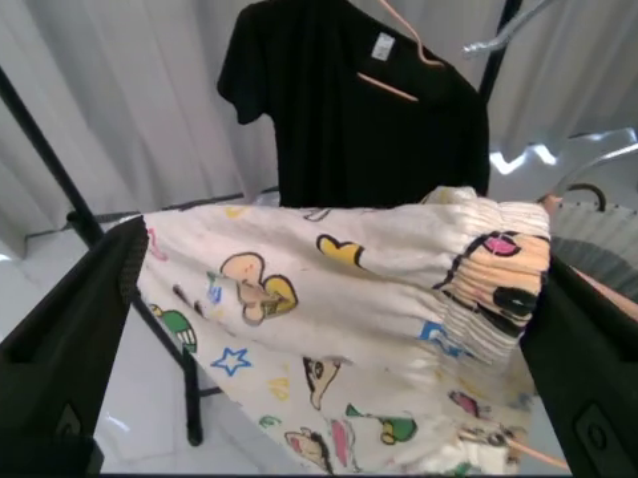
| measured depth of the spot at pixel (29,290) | 145.9 cm |
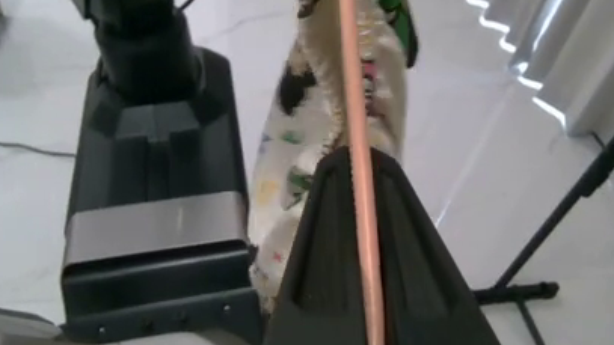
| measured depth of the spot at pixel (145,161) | 44.2 cm |
